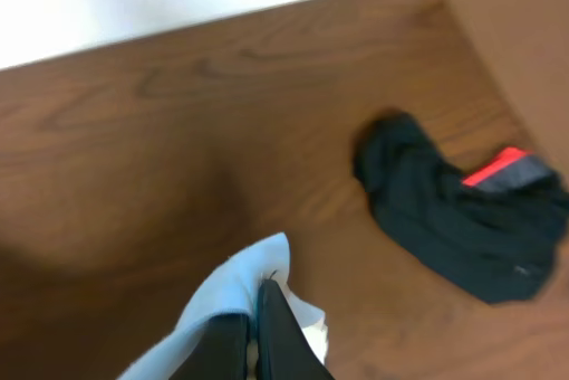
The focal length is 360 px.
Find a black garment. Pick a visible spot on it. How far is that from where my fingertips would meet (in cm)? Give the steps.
Where the fingertips would meet: at (253, 310), depth: about 9.5 cm
Black garment: at (482, 235), depth: about 46.0 cm
Ahead = object depth - fingertip depth = 46.0 - 9.5 = 36.5 cm
Right of the fingertips: about 29.2 cm
Down from the fingertips: about 3.9 cm
Distance = sqrt(ahead^2 + right^2 + down^2) = sqrt(36.5^2 + 29.2^2 + 3.9^2) = 46.9 cm
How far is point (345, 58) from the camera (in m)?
0.577
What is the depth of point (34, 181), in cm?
46.3
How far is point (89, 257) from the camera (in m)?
0.441
